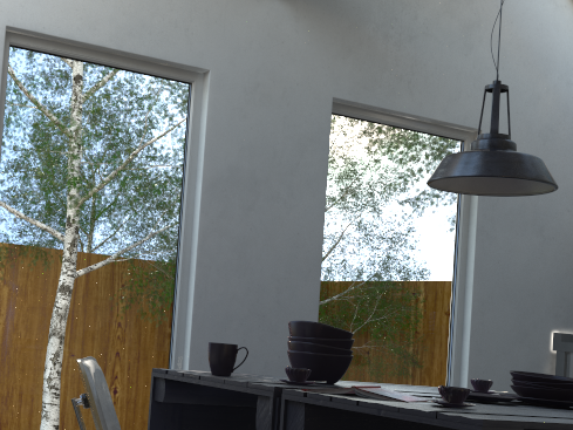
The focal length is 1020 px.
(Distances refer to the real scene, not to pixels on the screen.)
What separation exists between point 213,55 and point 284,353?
1.42m

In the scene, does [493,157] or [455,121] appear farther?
[455,121]

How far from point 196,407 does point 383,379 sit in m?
1.77

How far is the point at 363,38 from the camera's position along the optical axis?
5.23m

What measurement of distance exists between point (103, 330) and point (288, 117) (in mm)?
1369

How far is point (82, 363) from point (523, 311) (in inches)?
128

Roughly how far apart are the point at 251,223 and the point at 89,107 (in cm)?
92

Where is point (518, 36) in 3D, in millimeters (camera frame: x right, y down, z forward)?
(1242, -954, 5853)

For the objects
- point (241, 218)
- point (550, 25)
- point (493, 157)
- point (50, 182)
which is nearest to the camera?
point (493, 157)

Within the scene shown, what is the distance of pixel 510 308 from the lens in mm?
5702

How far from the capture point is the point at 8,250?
4.19 metres

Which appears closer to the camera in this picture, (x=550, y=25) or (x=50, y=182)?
(x=50, y=182)

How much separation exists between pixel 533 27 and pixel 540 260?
4.18 feet

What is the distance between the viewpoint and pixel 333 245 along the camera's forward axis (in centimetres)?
514

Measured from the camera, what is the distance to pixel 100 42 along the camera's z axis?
4399 millimetres

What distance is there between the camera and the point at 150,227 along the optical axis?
4584 mm

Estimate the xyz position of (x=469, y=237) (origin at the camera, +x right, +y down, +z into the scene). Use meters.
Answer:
(0.95, 0.12, 5.63)

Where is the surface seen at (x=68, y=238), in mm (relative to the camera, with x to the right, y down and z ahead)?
(-939, 99, 4352)

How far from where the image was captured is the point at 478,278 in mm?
5583

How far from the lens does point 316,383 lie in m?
3.55

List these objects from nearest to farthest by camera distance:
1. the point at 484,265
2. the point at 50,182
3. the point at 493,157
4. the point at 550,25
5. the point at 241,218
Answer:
the point at 493,157
the point at 50,182
the point at 241,218
the point at 484,265
the point at 550,25

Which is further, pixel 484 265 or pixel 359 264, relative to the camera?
pixel 484 265

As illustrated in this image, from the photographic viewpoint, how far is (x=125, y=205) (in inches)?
178
